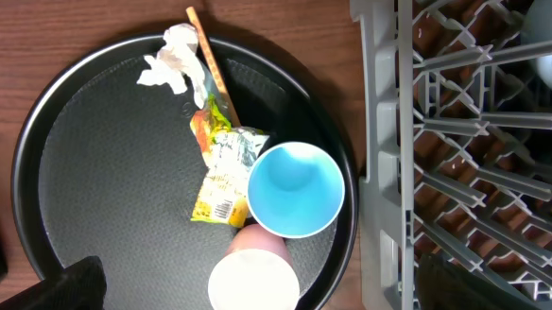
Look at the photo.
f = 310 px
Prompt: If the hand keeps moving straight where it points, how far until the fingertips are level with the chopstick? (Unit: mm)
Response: 227

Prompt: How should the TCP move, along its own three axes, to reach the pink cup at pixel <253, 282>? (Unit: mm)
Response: 6 left, 122 down, 123 forward

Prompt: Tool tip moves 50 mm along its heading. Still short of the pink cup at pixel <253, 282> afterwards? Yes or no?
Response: yes

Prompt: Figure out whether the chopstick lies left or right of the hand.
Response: left

